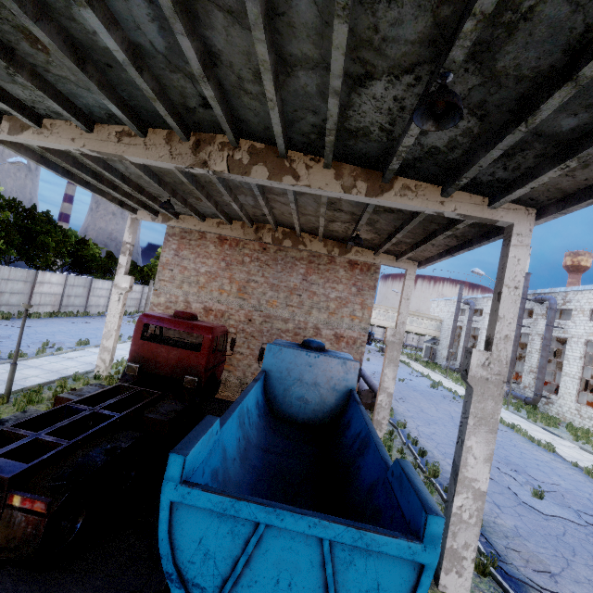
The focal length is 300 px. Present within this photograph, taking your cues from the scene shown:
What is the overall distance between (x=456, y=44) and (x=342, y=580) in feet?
18.2

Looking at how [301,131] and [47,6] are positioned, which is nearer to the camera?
[47,6]

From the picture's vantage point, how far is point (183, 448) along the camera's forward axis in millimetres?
3191

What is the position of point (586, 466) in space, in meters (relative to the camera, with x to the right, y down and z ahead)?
(13.47, 7.88, 13.75)

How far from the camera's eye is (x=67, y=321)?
25016mm

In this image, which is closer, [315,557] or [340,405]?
[315,557]

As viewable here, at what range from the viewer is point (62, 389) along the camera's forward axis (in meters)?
10.9

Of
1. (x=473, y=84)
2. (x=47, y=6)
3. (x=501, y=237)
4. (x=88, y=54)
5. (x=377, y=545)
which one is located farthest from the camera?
(x=501, y=237)

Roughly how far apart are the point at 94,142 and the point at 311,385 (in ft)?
26.7

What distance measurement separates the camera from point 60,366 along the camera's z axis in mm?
14156

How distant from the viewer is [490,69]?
352cm

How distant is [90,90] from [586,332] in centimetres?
3363

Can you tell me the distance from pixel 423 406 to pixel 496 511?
37.6 ft

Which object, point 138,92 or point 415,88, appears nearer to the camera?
point 415,88

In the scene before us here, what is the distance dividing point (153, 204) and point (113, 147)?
530 centimetres

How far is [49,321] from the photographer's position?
23.3m

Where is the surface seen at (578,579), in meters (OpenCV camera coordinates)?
(6.66, 6.68, 7.00)

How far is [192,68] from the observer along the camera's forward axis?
14.6ft

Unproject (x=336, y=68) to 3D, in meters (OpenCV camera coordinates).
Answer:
(0.51, -2.88, 3.74)

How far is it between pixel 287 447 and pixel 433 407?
56.7 feet

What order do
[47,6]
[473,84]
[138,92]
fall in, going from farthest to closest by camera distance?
[138,92] → [47,6] → [473,84]

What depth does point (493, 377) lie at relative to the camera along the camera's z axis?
6.05 meters

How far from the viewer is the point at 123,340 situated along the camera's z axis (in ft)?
72.3
